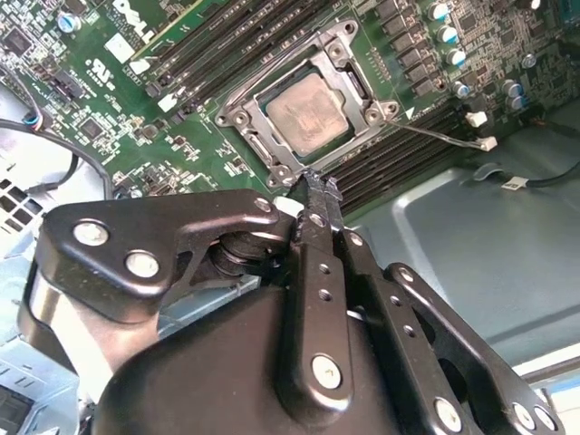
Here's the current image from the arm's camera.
(1) Does the surface at (256, 300) or the surface at (476, 273) sit farther from the camera?
Solution: The farther one is the surface at (476, 273).
(2) Which is further into the scene, the surface at (89, 341) or the surface at (140, 37)?
Solution: The surface at (140, 37) is further.
(3) Camera-to-surface at (206, 45) range?
Solution: The camera is 0.204 metres from the surface at (206, 45).
(4) 0.1 metres: is the surface at (250, 180) farther than that from the camera? Yes or no?
Solution: yes
(5) Checking: how far is the surface at (244, 140) from my camera right now?
Solution: About 0.240 metres from the camera.
(6) How far is the surface at (244, 140) from the surface at (140, 37)?
Solution: 0.084 metres
